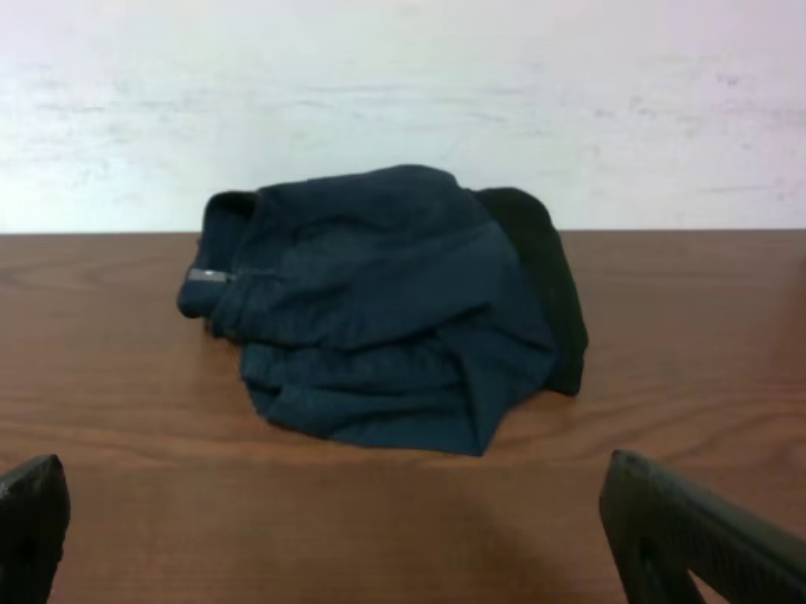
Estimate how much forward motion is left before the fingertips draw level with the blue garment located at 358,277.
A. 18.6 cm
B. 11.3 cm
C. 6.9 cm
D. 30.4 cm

D

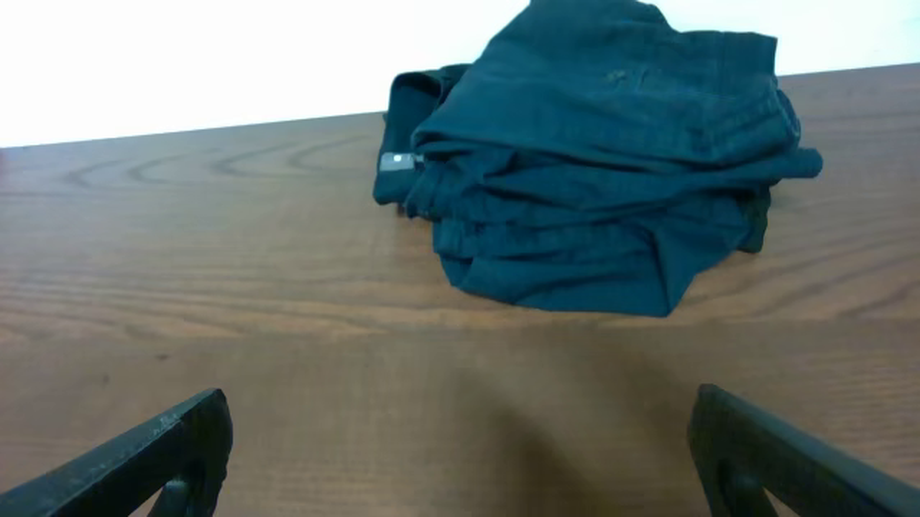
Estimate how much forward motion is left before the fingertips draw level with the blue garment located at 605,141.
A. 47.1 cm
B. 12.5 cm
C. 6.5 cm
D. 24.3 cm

D

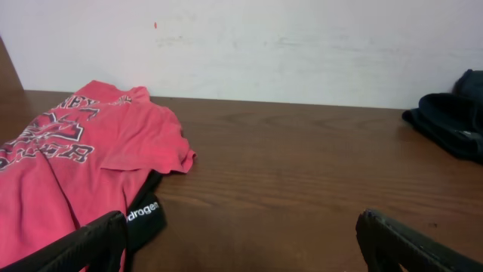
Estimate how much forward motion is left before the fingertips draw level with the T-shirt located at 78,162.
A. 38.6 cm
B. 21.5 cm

B

